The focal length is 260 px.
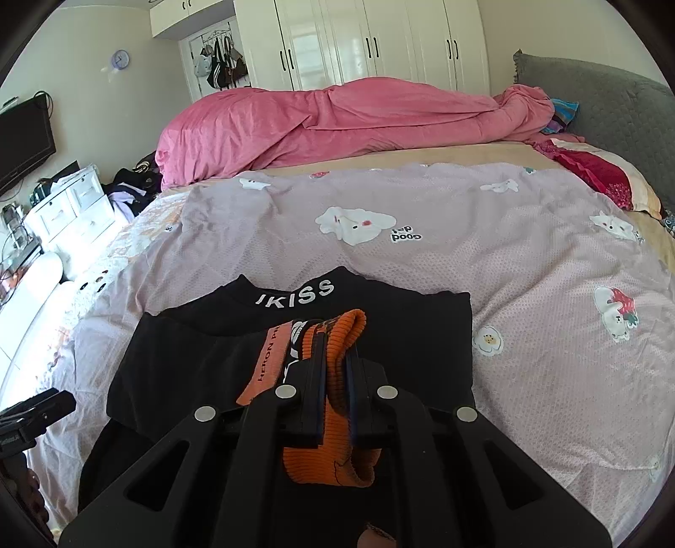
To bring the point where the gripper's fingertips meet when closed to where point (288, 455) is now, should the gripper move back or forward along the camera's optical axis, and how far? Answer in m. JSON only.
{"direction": "back", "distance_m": 0.043}

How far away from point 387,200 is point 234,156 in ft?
2.148

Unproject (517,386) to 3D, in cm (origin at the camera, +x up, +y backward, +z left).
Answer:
(-9.7, -17.2, -16.1)

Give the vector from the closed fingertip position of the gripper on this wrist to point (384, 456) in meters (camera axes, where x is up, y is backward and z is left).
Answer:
(-0.079, -0.006, -0.031)

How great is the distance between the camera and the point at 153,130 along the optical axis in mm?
1795

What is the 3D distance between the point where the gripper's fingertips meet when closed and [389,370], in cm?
9.5

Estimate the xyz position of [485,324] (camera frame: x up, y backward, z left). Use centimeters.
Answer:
(-4.8, -23.0, -15.3)

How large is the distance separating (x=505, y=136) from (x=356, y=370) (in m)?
1.206

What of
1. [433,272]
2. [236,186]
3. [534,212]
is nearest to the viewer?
[433,272]

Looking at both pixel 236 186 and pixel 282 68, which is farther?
pixel 282 68

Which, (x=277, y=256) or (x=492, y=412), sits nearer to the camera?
(x=492, y=412)

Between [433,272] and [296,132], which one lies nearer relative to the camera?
[433,272]

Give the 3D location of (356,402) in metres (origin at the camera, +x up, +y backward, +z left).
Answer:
(-0.040, -0.076, -0.007)

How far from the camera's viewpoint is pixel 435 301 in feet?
0.817

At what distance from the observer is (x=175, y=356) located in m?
0.226

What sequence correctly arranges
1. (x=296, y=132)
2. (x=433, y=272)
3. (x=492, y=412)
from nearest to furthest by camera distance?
(x=492, y=412), (x=433, y=272), (x=296, y=132)

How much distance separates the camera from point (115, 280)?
397 mm

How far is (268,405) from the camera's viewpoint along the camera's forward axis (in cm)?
6.9

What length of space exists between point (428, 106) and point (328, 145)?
391 millimetres

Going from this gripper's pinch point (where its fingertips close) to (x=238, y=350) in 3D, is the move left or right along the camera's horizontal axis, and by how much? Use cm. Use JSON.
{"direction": "left", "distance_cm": 9.8}

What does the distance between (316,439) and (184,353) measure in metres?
0.231

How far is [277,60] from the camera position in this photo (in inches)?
69.29

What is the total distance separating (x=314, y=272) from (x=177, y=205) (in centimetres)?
68.1

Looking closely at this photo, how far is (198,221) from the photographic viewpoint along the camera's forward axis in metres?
0.490

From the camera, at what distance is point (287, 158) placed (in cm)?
80.7

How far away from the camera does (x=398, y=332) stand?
0.231m

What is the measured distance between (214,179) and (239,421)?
1.035 metres
